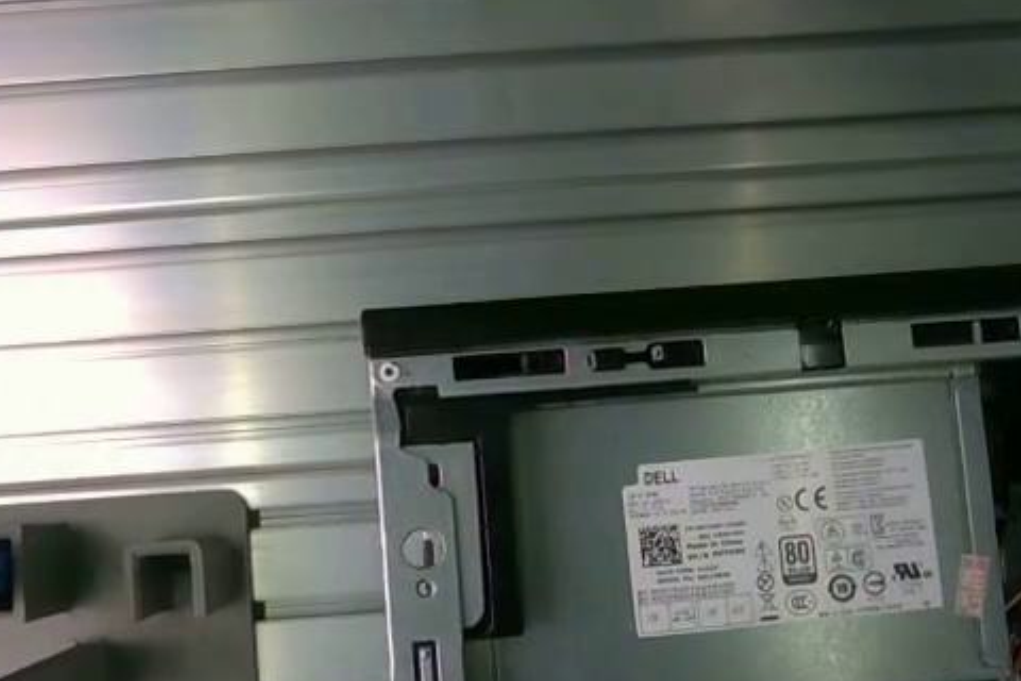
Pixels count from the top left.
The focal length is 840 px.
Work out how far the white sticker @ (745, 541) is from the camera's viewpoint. 20.8 cm.
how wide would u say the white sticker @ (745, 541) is 4.1 cm.
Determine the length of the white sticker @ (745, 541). 7.7 cm.
